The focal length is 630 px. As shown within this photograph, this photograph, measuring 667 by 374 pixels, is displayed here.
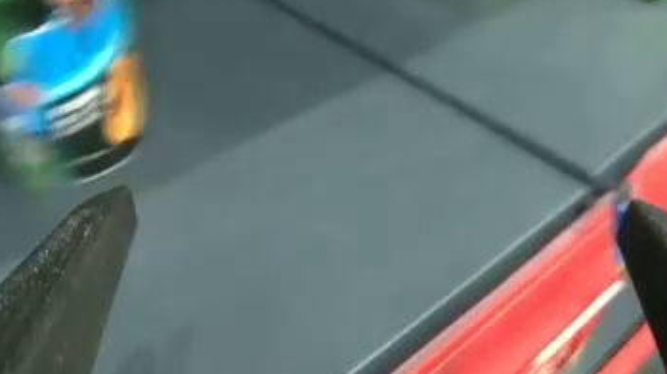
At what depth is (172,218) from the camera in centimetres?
24.7

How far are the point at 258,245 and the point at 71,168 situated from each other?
0.089 metres

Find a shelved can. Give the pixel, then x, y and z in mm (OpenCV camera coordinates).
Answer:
[60, 62], at (-103, -46, 238)

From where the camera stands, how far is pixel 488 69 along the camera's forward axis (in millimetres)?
347

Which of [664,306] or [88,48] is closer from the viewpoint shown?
[664,306]

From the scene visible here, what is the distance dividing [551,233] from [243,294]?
133 millimetres

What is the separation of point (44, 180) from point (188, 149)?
0.061m

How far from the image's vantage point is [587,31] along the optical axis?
1.266 feet

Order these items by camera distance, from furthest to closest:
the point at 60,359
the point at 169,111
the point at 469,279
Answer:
the point at 169,111
the point at 469,279
the point at 60,359

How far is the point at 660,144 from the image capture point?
1.004 feet

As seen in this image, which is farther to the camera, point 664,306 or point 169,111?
point 169,111

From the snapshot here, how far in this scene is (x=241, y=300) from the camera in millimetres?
217

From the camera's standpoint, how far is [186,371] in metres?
0.193

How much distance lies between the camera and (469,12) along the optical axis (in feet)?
1.288

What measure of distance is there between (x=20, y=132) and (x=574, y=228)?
0.229 meters

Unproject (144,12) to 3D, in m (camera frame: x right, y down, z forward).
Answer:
(-0.108, -0.098, 0.365)

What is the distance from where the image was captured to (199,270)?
0.227 meters

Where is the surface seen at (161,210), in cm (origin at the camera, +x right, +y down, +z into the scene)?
(-6.9, 1.0, 25.1)
